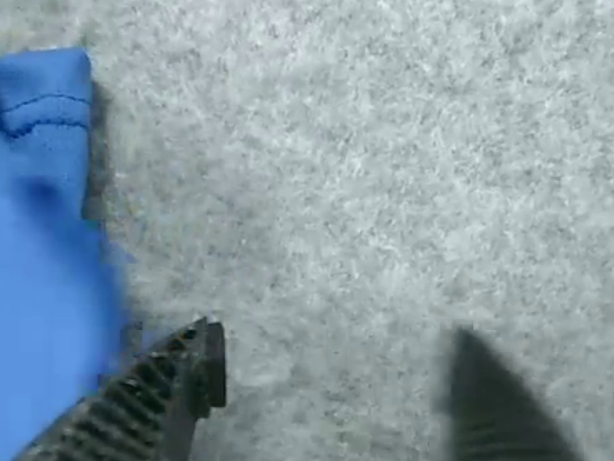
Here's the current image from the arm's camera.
Along the camera's viewing axis, the point at 493,250 is 15 centimeters out.
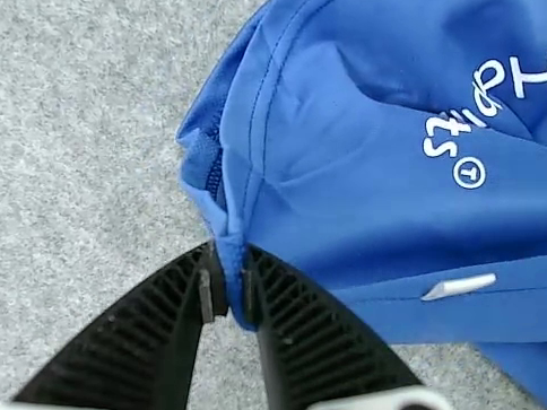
Along the camera's viewing axis, the point at 494,275 is 19 centimeters out.
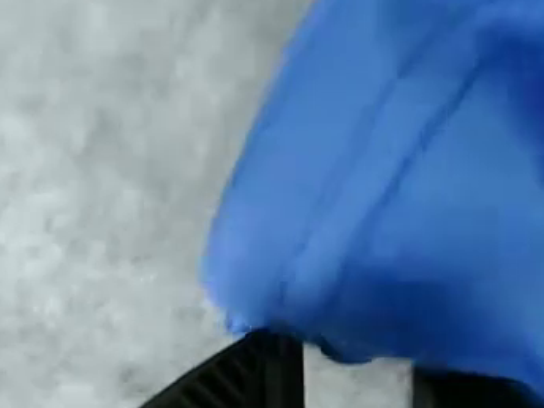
Along the camera's viewing axis, the point at 64,195 is 11 centimeters out.
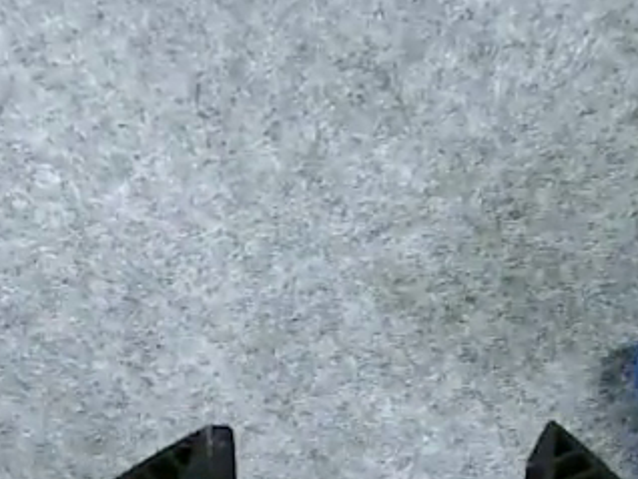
Along the camera's viewing axis, the point at 578,37 is 19 centimeters out.
